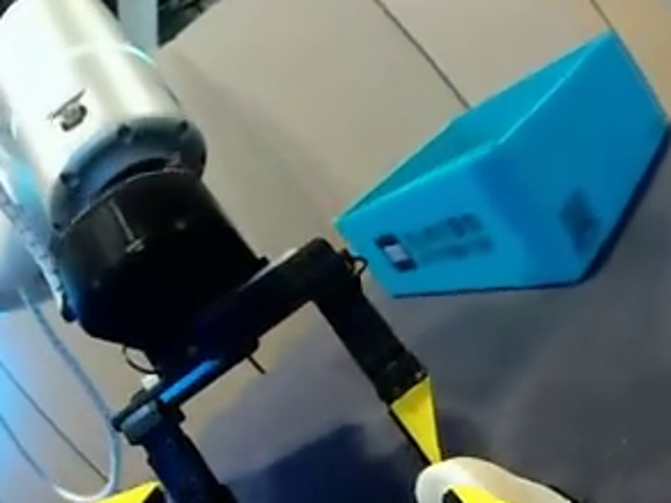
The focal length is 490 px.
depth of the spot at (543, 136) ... 1.3 ft
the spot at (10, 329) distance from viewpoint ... 5.2 ft
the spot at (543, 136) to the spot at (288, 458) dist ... 1.3 ft
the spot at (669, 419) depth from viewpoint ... 0.7 ft
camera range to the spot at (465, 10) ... 6.1 ft
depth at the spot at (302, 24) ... 6.4 ft
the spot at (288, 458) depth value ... 1.6 ft
